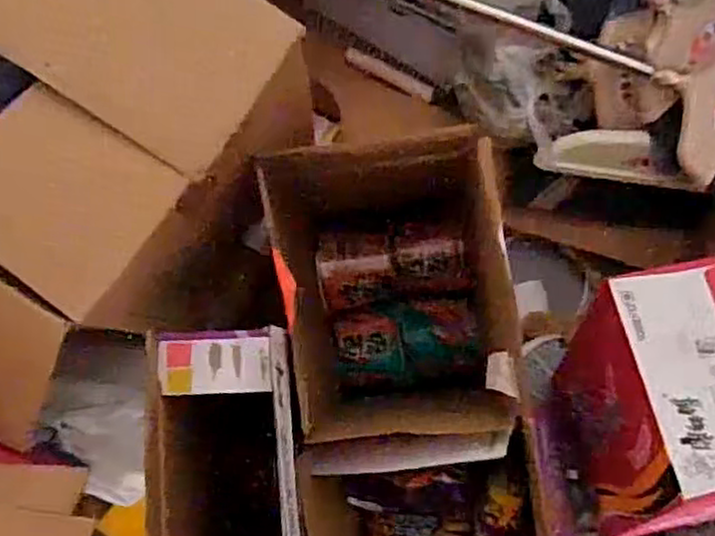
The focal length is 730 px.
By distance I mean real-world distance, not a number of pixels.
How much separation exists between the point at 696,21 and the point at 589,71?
14.2 centimetres

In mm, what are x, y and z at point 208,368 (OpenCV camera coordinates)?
(-147, 100, 711)

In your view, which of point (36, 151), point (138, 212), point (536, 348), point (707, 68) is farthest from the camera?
point (536, 348)

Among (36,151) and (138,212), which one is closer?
(36,151)

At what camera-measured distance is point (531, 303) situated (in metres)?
1.218

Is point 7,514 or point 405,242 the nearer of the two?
point 7,514

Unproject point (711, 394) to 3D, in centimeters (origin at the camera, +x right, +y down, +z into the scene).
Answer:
(37.5, 13.6, 77.6)

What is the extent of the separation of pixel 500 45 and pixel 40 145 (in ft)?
2.345

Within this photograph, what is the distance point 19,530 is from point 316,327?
49.1cm

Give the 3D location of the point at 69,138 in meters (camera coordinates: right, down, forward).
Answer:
(-0.273, -0.120, 0.703)

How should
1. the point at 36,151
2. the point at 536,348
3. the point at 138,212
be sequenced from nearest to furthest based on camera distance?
the point at 36,151 → the point at 138,212 → the point at 536,348

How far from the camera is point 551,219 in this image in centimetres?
118.0

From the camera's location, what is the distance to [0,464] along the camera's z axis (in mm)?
679

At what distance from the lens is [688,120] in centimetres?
98.0

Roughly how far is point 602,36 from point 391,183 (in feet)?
1.132

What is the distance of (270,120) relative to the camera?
0.687 metres

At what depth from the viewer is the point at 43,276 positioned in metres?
0.737

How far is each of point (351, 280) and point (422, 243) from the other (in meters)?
0.116

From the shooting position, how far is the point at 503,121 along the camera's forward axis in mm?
1059

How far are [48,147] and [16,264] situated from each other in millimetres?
121

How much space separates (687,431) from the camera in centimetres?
75.7

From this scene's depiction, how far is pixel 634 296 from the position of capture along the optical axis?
0.826 meters
